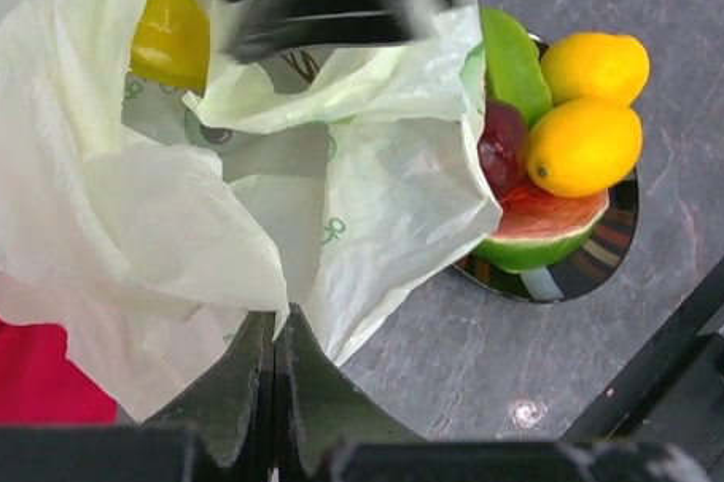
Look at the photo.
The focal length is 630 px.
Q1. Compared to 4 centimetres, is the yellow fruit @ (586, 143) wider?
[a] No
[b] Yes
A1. b

